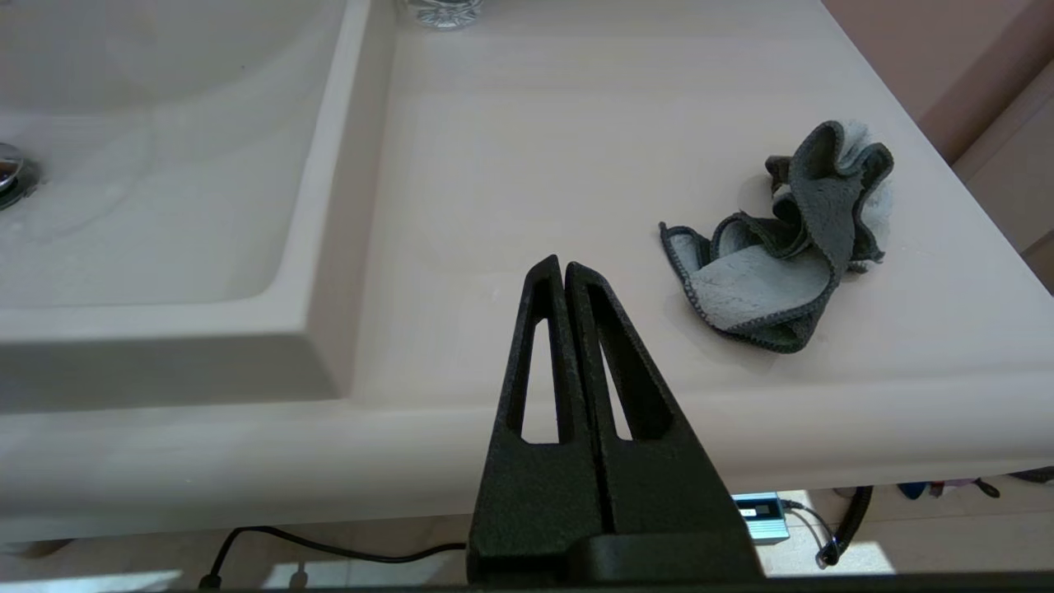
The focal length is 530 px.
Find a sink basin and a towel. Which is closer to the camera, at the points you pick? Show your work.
Sink basin: pixel (147, 164), depth ≈ 39.8 cm
Towel: pixel (782, 254), depth ≈ 26.1 cm
Comparison: 26.1 < 39.8
Closer: towel
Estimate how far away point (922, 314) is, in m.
0.288
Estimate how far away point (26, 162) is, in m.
0.395
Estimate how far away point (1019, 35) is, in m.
0.624
